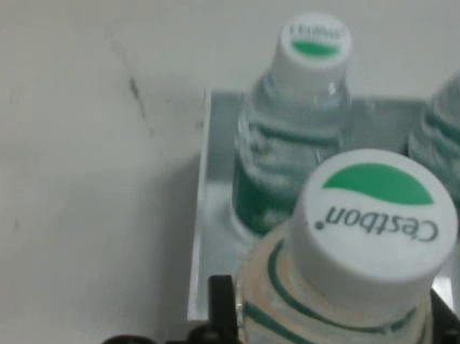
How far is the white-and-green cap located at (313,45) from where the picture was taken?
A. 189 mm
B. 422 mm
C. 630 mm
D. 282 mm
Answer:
D
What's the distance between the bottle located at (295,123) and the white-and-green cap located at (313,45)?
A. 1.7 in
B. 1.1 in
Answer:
A
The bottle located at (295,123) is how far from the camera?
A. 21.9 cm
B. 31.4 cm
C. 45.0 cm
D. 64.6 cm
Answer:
B
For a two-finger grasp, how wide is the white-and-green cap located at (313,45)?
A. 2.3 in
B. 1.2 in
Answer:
B
